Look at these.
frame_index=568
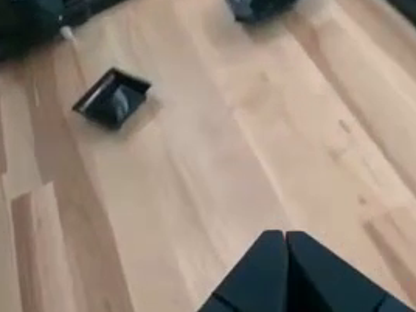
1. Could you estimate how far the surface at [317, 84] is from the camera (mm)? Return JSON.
{"value_mm": 448}
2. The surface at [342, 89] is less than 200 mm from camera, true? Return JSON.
{"value": false}
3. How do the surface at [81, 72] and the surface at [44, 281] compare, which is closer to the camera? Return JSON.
{"value": "surface at [44, 281]"}
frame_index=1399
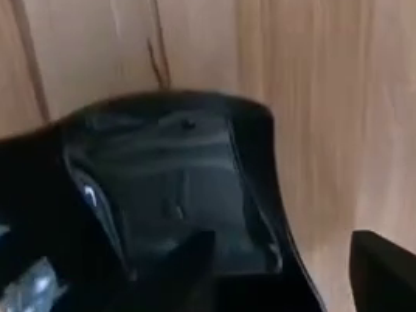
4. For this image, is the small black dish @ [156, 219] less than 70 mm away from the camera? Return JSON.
{"value": false}
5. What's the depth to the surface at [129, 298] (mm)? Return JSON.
{"value_mm": 73}
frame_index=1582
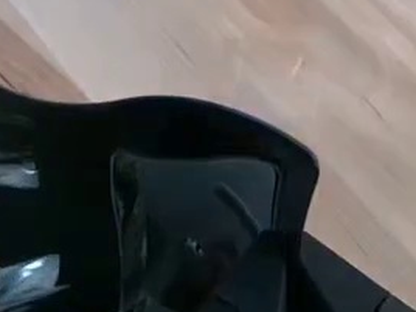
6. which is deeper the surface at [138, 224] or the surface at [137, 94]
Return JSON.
{"value": "surface at [137, 94]"}
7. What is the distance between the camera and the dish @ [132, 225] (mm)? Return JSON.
{"value_mm": 120}
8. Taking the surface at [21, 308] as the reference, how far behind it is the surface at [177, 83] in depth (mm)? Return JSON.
{"value_mm": 25}
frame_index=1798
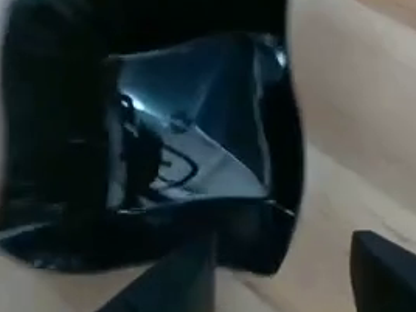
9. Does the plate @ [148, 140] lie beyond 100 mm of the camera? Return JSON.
{"value": true}
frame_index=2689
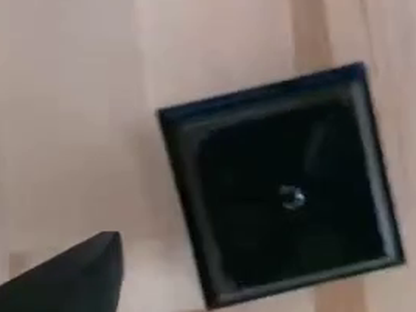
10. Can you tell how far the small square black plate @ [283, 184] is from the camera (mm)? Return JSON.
{"value_mm": 142}
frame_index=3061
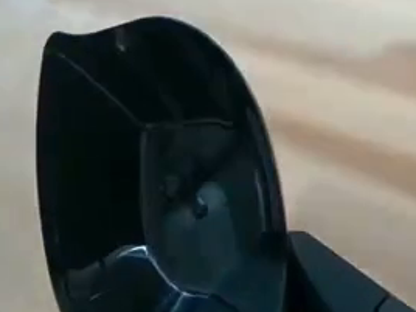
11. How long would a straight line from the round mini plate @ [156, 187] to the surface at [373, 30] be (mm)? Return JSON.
{"value_mm": 167}
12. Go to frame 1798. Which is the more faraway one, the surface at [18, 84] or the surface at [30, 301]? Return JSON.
{"value": "surface at [30, 301]"}
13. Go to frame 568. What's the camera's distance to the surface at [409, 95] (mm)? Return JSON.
{"value_mm": 409}
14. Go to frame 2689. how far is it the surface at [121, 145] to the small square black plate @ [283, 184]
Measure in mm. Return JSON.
{"value_mm": 49}
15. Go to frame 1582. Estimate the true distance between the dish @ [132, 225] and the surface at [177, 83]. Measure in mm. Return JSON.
{"value_mm": 53}
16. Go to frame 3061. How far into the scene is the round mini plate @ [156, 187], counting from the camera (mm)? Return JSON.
{"value_mm": 140}
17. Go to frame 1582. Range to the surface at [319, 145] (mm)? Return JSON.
{"value_mm": 136}
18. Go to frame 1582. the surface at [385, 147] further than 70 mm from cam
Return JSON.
{"value": true}
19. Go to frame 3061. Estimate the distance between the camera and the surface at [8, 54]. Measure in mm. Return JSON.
{"value_mm": 459}
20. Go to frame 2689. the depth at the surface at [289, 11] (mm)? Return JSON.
{"value_mm": 146}
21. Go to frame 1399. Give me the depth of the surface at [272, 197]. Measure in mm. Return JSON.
{"value_mm": 123}
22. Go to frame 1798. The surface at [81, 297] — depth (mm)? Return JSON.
{"value_mm": 174}
